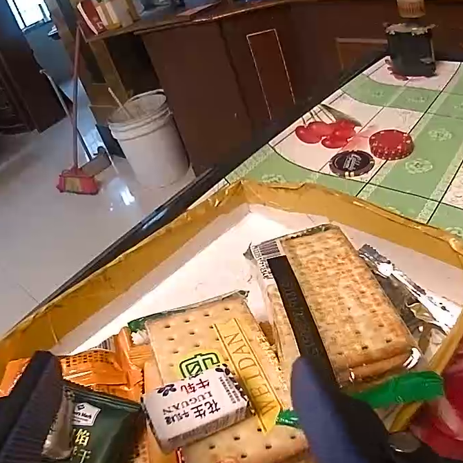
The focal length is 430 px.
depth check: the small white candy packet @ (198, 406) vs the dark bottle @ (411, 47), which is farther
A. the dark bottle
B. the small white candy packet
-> A
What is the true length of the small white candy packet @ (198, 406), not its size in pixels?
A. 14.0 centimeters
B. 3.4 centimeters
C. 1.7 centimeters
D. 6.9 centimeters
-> B
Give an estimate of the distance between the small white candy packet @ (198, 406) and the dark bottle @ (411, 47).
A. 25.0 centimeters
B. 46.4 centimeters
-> B
